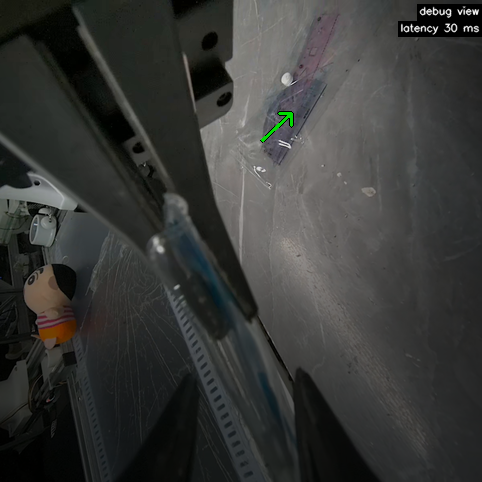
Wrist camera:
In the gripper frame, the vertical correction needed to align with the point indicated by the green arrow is 2.5 inches up.
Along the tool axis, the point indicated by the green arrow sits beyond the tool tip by 11.6 inches.
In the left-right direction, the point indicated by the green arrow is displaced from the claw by 2.5 inches right.
